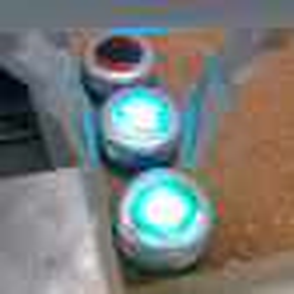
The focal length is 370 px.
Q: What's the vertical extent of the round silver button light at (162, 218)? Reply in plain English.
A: I'd say 0.038 metres.
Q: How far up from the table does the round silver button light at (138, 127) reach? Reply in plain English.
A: It's 0.042 metres tall.
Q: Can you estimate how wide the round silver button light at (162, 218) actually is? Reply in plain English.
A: 0.061 metres, roughly.
